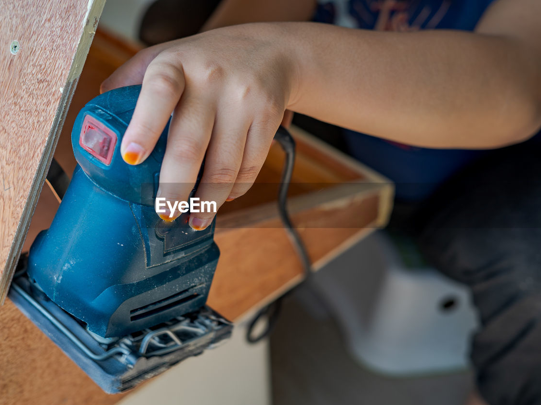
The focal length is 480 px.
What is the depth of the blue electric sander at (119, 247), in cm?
37.5
